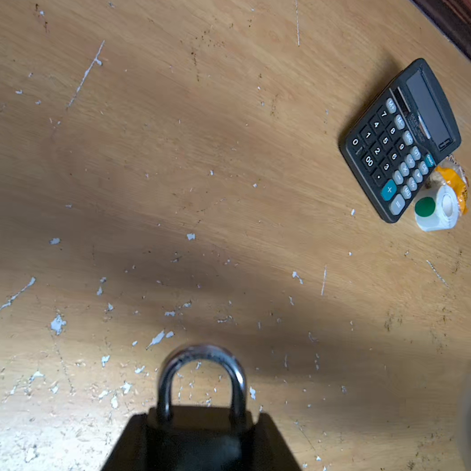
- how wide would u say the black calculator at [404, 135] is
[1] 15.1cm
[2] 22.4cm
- 1
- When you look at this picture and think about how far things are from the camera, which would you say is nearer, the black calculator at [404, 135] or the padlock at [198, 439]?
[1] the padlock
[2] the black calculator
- 1
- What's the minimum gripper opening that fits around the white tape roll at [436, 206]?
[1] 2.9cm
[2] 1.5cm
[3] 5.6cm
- 3
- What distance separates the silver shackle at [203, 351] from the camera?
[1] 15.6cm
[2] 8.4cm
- 2
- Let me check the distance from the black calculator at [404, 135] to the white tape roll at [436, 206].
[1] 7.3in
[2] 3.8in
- 2
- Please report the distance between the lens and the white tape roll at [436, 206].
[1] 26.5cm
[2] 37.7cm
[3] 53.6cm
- 2
